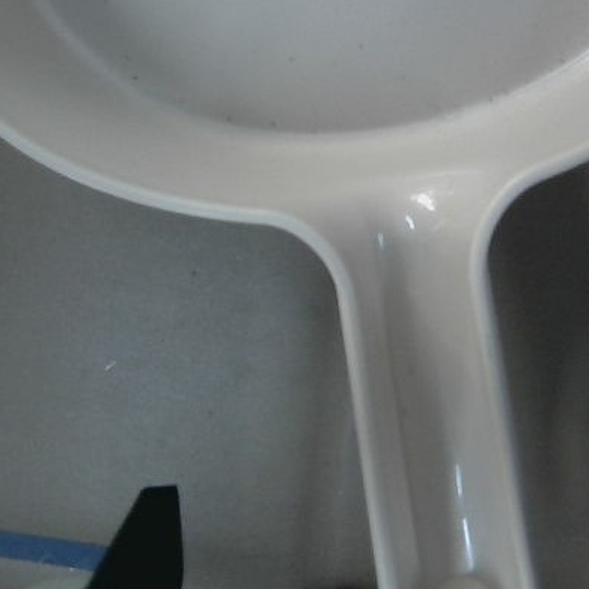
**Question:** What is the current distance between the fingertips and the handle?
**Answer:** 6 centimeters

